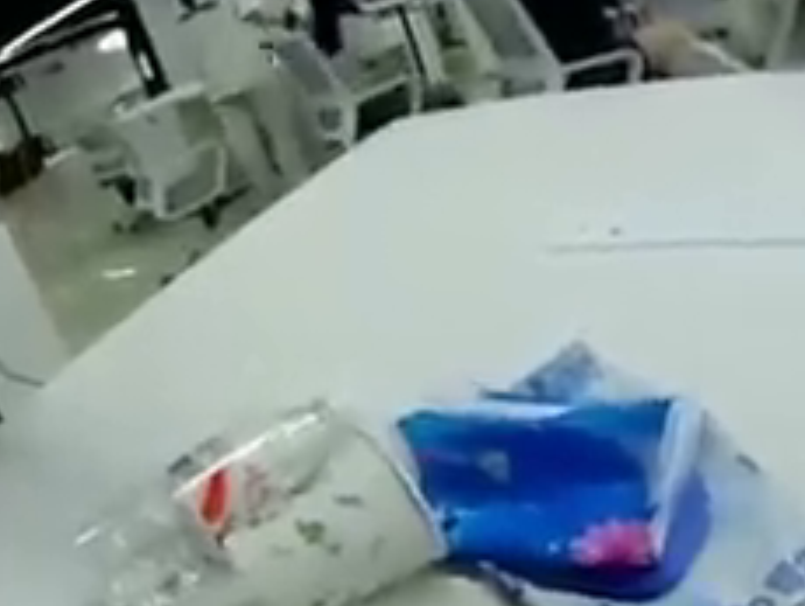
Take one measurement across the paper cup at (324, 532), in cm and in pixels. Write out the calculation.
Real span ~ 5.3 cm
Endpoints: (294, 497), (375, 589)
Span in pixels = sqrt((375 - 294)**2 + (589 - 497)**2) = 123 px
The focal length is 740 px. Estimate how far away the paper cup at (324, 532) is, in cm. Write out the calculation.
Distance = focal length * real span / span in pixels = 740 * 5.3 / 123 = 31.9 cm
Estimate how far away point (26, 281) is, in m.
2.130
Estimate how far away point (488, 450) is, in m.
0.329
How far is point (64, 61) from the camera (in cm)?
471.6
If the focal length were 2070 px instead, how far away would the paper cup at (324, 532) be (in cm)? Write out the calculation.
Distance = focal length * real span / span in pixels = 2070 * 5.3 / 123 = 89.2 cm
